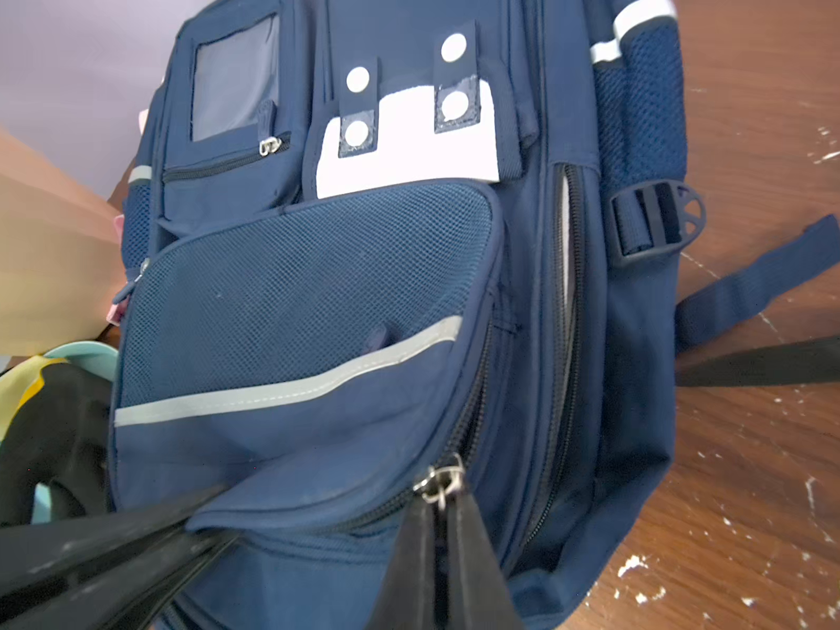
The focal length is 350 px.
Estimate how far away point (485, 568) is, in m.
0.067
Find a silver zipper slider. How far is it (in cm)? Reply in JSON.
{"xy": [442, 482], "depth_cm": 9.1}
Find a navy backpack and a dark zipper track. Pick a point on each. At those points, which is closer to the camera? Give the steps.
Navy backpack: pixel (414, 213), depth ≈ 14.4 cm
Dark zipper track: pixel (200, 171), depth ≈ 26.6 cm
Comparison: 14.4 < 26.6
Closer to the camera: navy backpack
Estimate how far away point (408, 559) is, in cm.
7.2
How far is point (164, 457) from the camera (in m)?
0.174
